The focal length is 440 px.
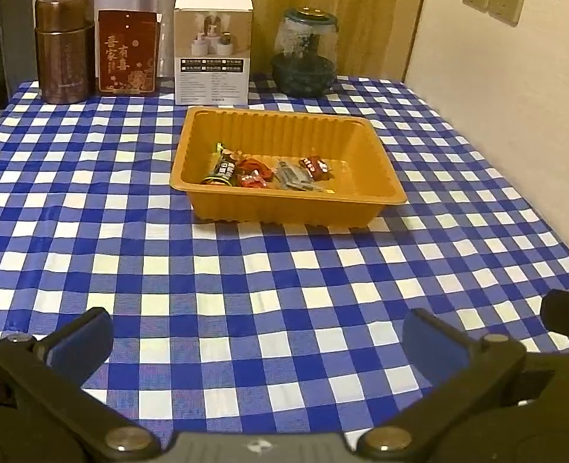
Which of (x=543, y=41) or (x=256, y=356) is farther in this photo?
(x=543, y=41)

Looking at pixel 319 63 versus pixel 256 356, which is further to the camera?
pixel 319 63

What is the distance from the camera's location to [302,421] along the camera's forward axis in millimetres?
346

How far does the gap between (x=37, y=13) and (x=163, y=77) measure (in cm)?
30.3

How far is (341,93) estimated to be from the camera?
884 millimetres

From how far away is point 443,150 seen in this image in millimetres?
755

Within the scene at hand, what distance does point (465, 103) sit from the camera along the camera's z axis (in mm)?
800

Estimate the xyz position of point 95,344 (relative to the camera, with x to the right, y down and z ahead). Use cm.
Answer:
(-5.4, 3.3, 11.6)

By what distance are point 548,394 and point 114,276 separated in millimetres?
436

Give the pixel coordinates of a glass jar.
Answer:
[305, 50]

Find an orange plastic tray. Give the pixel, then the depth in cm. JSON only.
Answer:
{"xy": [378, 199], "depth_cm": 50.2}

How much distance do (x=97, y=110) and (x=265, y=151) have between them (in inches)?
12.46

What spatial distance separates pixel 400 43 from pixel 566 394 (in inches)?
39.79

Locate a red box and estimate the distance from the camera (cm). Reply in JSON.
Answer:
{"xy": [127, 50], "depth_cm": 70.3}

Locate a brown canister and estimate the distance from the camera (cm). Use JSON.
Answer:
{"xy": [63, 47], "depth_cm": 65.1}

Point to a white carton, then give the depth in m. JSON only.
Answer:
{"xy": [214, 50], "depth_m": 0.710}

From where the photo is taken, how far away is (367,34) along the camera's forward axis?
90.6 cm

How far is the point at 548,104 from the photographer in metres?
0.592

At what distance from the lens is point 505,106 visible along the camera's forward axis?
27.24 inches

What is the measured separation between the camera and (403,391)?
1.245 feet

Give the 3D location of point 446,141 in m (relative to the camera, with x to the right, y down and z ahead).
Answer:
(0.306, -0.164, 0.783)

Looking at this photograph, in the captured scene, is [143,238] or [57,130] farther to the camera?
[57,130]
